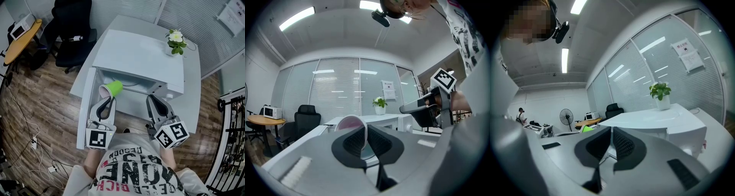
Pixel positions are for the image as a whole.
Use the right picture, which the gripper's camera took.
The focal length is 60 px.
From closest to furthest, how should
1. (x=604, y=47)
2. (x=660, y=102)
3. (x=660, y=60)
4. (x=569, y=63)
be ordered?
(x=660, y=102), (x=660, y=60), (x=604, y=47), (x=569, y=63)

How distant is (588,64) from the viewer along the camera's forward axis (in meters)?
2.65

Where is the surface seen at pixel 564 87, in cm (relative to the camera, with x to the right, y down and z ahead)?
(-276.4, -59.2, 265.0)

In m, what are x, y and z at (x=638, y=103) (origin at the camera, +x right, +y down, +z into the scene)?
(0.475, 0.106, 1.028)

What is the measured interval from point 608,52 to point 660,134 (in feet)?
6.60

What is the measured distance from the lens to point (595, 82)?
222.3cm

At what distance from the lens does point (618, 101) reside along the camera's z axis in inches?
55.30

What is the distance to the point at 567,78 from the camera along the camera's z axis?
266.9cm

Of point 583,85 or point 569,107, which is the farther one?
point 583,85

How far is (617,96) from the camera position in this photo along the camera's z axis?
1400 millimetres

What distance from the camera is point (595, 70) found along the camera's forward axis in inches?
82.40

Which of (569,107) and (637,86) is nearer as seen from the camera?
(637,86)

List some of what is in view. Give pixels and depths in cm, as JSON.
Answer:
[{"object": "cup", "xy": [587, 129], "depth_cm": 18.2}]

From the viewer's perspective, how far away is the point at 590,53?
2.13m

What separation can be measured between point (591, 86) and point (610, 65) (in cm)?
148.4

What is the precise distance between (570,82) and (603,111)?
235.3cm

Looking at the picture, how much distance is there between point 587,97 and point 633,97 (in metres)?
2.79

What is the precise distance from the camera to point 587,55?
2164 mm
